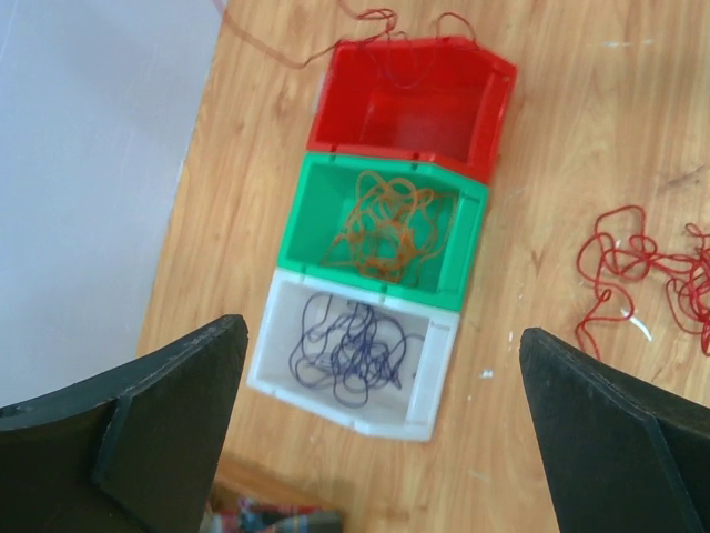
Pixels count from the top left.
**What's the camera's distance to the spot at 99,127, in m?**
The camera is 0.587 m from the spot at 99,127.

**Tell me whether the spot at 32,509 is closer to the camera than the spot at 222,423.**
yes

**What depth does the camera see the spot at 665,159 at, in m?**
About 0.400 m.

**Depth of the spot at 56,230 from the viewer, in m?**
Somewhere near 0.566 m.

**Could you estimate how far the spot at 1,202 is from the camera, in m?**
Around 0.517 m.

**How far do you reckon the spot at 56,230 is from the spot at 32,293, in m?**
Looks like 0.075 m.

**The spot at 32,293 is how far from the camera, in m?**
0.556 m, roughly.

